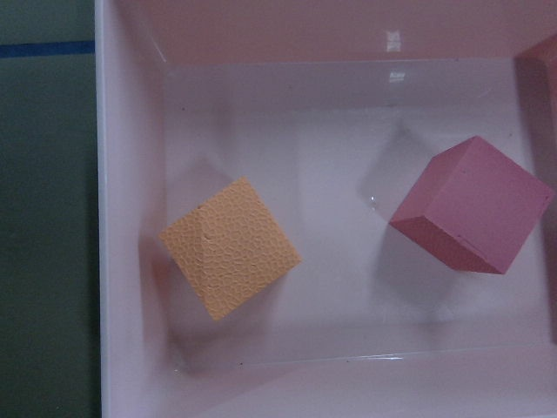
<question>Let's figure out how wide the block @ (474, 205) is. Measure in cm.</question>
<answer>around 8.0 cm</answer>
